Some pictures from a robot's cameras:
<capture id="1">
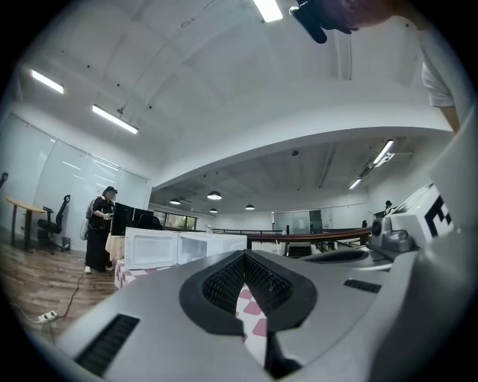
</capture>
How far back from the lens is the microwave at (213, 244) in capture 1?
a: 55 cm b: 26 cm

a: 55 cm

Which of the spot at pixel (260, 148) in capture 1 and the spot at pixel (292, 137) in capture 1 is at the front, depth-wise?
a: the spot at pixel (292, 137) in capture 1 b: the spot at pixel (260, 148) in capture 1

a: the spot at pixel (292, 137) in capture 1

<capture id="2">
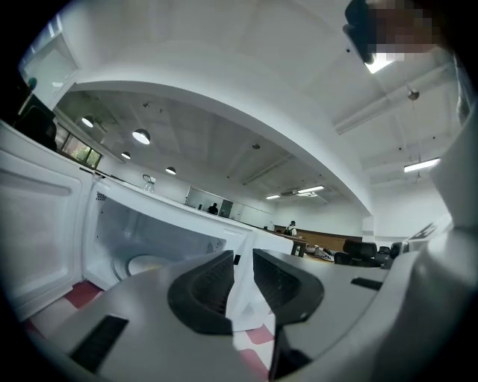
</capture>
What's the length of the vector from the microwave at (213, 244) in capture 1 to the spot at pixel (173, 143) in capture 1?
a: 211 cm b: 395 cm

b: 395 cm

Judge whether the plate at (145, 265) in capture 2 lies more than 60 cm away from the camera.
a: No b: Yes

a: No

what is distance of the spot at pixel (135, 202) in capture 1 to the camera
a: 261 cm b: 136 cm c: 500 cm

a: 261 cm

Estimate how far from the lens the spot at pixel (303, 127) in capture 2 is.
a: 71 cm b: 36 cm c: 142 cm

c: 142 cm

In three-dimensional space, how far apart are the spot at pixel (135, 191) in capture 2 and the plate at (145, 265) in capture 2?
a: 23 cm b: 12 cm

a: 23 cm

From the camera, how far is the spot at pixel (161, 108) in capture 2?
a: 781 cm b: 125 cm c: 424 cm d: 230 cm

d: 230 cm

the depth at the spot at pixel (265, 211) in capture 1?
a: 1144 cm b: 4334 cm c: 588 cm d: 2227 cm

c: 588 cm

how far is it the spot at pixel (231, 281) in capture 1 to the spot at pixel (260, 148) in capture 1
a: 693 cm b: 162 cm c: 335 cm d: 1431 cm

b: 162 cm

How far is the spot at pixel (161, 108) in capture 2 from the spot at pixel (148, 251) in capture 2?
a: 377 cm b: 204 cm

a: 377 cm

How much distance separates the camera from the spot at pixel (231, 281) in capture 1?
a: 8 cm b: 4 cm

a: 8 cm

